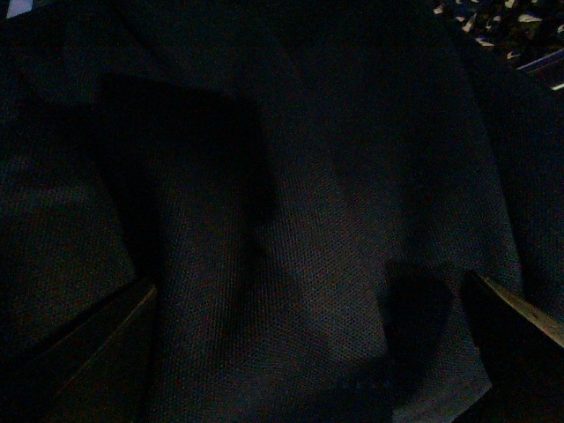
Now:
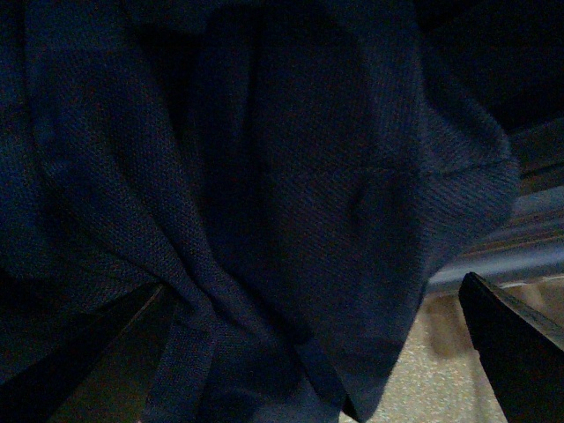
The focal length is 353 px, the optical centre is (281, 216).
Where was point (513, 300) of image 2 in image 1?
on the gripper
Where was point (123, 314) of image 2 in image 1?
on the gripper
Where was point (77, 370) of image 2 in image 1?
on the gripper
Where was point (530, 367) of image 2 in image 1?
on the gripper
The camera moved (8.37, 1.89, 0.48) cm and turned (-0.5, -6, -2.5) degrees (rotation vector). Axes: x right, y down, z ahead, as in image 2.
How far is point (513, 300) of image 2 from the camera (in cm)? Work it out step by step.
Match in image 1: it moves with the camera, so can't triangulate
Depth: about 8.5 cm
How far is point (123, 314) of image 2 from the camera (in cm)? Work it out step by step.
Match in image 1: it moves with the camera, so can't triangulate
Depth: about 8.0 cm
